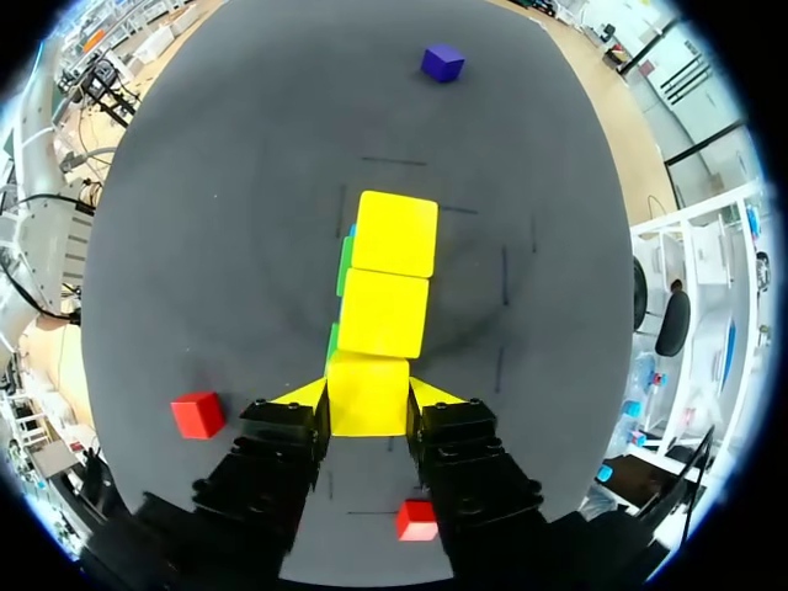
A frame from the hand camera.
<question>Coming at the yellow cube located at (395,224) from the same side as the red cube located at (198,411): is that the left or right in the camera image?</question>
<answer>left</answer>
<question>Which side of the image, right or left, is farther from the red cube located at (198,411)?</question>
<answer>right</answer>
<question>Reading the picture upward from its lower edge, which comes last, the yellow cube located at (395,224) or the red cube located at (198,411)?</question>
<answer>the yellow cube</answer>
